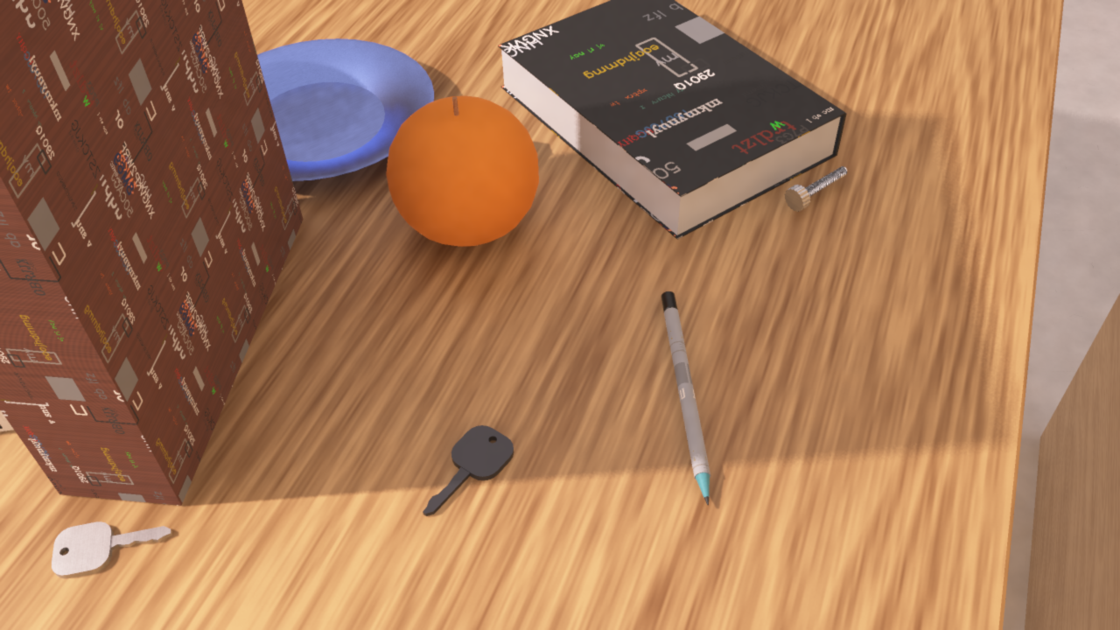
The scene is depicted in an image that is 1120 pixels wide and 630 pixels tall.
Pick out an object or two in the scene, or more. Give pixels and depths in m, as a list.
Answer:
- plate (340, 102): 0.659 m
- key (474, 461): 0.468 m

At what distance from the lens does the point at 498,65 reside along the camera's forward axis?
691 millimetres

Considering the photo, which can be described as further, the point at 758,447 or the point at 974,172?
the point at 974,172

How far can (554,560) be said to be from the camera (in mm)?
436

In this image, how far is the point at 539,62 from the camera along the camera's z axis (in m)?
0.635

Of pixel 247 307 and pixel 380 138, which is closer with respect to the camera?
pixel 247 307

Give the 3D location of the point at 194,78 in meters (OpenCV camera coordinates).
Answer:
(-0.159, -0.103, 0.443)

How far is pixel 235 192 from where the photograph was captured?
49.3 centimetres

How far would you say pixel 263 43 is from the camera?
71.7 centimetres

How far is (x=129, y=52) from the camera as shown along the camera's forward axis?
0.388 metres

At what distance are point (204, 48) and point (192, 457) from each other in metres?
0.184

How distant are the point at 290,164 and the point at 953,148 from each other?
40.2cm

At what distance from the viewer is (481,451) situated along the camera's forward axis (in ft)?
1.548

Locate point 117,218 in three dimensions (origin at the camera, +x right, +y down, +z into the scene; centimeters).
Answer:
(-16.9, -3.7, 38.8)

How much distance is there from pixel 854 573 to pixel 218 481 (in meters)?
0.286

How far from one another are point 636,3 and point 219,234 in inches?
13.36

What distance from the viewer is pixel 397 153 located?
530 mm

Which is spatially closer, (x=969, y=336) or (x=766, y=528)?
(x=766, y=528)
